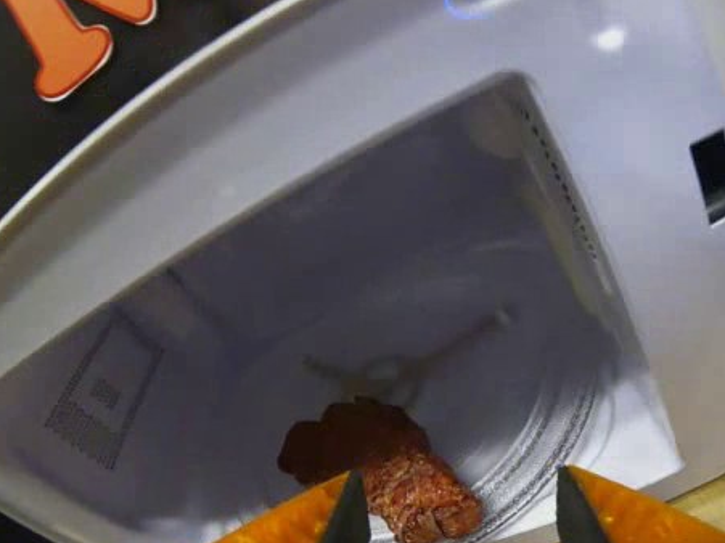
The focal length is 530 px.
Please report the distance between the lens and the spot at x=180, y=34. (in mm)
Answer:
approximately 480 millimetres
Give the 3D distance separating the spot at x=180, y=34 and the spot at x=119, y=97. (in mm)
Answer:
approximately 101 millimetres
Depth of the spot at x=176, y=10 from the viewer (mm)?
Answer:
approximately 461 millimetres
